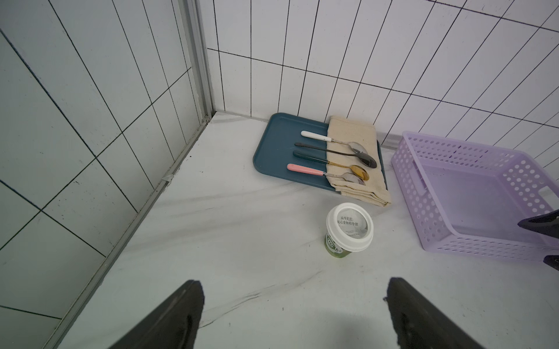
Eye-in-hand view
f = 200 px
Is the gripper lined up with the dark blue tray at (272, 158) to within 5 cm? Write 1 for yes and 0 for no.
0

my fingertips and the yogurt cup: how far apart? Report lengths in centimeters.
From the end effector fingertips to the yogurt cup it is 20.4 cm.

Along the gripper's forward direction, how far do the fingertips have left to the dark blue tray? Report lengths in centimeters.
The axial distance from the jaws to the dark blue tray is 36.5 cm.

